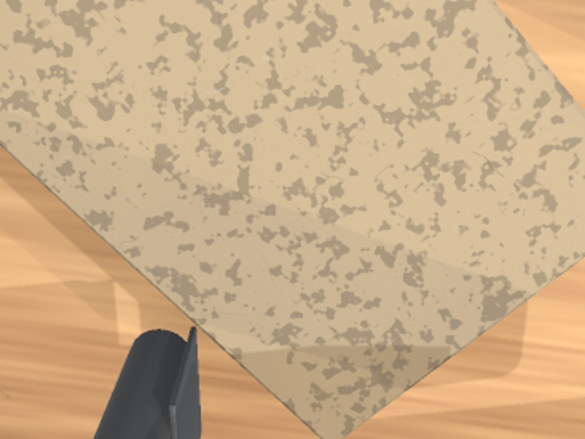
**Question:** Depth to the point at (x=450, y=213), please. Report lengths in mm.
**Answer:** 122

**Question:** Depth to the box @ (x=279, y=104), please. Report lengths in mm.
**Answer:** 116

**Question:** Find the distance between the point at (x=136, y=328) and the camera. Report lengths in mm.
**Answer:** 160

